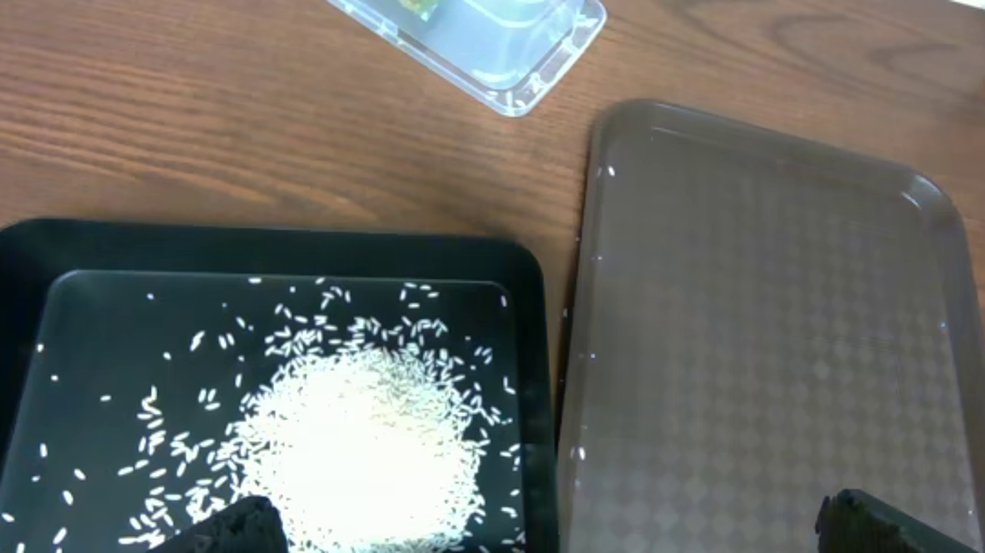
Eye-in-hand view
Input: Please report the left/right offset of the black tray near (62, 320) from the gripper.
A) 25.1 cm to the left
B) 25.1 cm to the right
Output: A
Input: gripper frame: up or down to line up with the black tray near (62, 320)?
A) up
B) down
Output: B
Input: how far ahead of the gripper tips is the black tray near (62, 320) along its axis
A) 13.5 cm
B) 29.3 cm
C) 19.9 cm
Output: C
